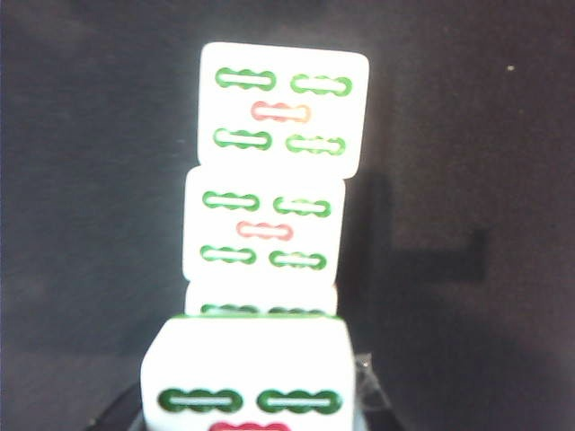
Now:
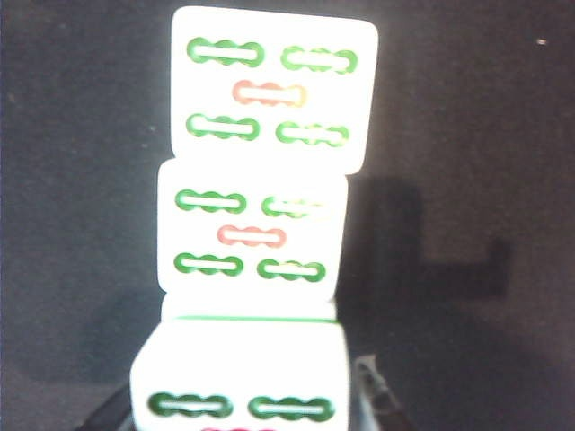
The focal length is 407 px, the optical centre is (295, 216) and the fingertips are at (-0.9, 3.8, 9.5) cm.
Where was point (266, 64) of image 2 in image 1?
[278, 89]
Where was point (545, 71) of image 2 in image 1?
[516, 92]
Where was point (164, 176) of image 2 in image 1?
[190, 181]
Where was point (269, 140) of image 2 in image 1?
[279, 150]
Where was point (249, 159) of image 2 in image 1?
[263, 165]
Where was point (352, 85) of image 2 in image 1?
[348, 105]
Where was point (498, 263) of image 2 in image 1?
[475, 254]
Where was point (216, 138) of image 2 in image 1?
[237, 148]
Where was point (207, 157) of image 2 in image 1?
[229, 164]
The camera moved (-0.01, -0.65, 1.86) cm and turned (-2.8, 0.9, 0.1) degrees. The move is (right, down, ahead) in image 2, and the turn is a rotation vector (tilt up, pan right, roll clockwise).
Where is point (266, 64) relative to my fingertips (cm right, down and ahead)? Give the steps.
In image 1: (278, 89)
Lens distortion: small
With the camera's turn undone = (278, 89) rotated by (2.8, -0.9, -0.1) degrees = (271, 67)
Disparity in x = 271 − 266 = 5 px, too small to triangulate
Depth ≈ 9.0 cm
Right of the camera = (x − centre x) × depth / focal length = (266 − 295) × 9.0 / 407 = -0.6 cm
Down from the camera = (y − centre y) × depth / focal length = (64 − 216) × 9.0 / 407 = -3.4 cm
Offset = (right, down, depth) − fingertips = (-0.6, -3.4, 9.0) − (-0.9, 3.8, 9.5) = (0.3, -7.2, -0.5) cm
Between the fingers? no
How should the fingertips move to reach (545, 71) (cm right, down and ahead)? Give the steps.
In image 1: (516, 92)
Lens distortion: small
With the camera's turn undone = (516, 92) rotated by (2.8, -0.9, -0.1) degrees = (511, 71)
Disparity in x = 511 − 545 = -34 px
Pixels from centre = 511 − 295 = 216 px
Depth = (focal length × move right − pixels from centre × move ahead) / disparity = (407 × (-0.01) − 216 × 1.86) / (-34) = (-4.07 − 401.76) / (-34) = -405.83 / (-34) = 11.9 cm
Right of the camera = (x − centre x) × depth / focal length = (545 − 295) × 11.9 / 407 = 7.3 cm
Down from the camera = (y − centre y) × depth / focal length = (71 − 216) × 11.9 / 407 = -4.2 cm
Offset = (right, down, depth) − fingertips = (7.3, -4.2, 11.9) − (-0.9, 3.8, 9.5) = (8.2, -8.0, 2.4) cm
Between the fingers? no
